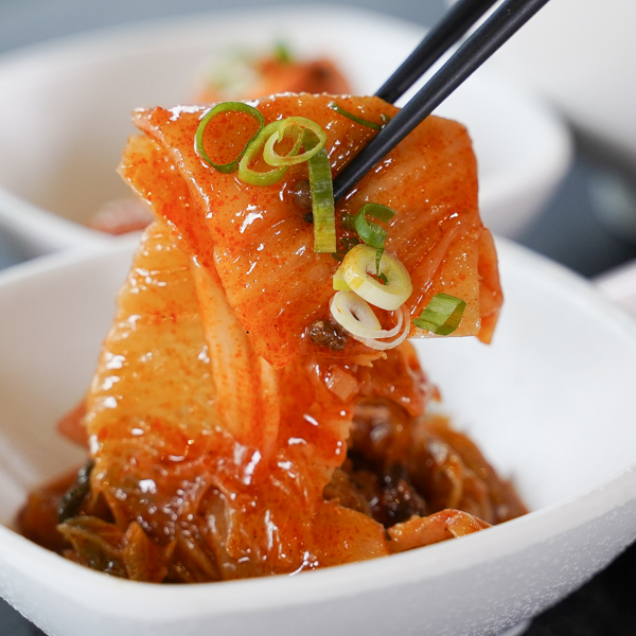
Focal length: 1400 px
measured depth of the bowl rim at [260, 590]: 0.18 metres
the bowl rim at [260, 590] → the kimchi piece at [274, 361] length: 0.04 metres
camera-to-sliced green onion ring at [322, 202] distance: 0.20 metres
